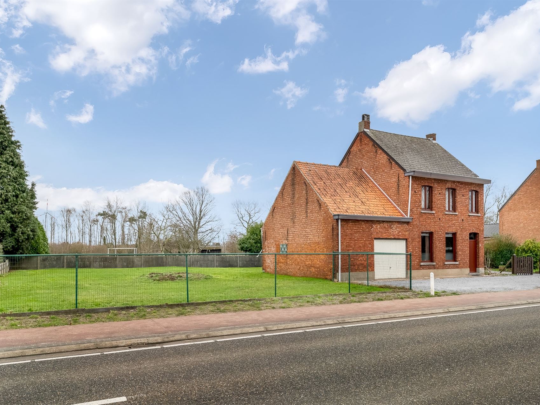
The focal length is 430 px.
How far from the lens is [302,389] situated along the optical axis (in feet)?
18.7

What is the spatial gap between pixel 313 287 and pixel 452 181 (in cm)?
1447

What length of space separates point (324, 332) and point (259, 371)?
362 centimetres

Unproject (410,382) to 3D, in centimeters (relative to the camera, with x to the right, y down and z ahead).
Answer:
(194, 249, 599)

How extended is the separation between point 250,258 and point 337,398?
3290 centimetres

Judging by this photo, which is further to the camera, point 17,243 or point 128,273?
point 17,243

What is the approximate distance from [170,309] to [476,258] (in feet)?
77.7

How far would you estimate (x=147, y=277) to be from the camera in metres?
21.7

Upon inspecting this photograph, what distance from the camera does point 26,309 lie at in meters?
12.1

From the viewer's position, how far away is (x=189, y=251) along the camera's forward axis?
53738 mm

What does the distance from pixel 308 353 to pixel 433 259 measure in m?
20.9

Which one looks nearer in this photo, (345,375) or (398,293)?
(345,375)

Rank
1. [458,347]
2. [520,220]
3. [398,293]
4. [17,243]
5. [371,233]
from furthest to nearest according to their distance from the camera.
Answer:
[520,220]
[17,243]
[371,233]
[398,293]
[458,347]

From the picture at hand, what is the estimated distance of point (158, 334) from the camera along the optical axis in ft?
30.5

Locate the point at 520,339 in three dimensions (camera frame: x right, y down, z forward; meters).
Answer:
(5.14, 2.81, 8.89)

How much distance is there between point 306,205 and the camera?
24893mm

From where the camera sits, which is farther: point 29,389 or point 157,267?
point 157,267

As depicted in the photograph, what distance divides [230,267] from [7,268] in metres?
19.8

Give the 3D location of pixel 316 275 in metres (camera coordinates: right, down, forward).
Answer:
(2.54, 3.97, 23.47)

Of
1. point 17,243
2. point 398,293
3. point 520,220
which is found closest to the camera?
point 398,293

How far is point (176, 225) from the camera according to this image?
177 ft

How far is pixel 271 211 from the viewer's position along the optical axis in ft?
94.1

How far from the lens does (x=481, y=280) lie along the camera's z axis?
78.9 feet
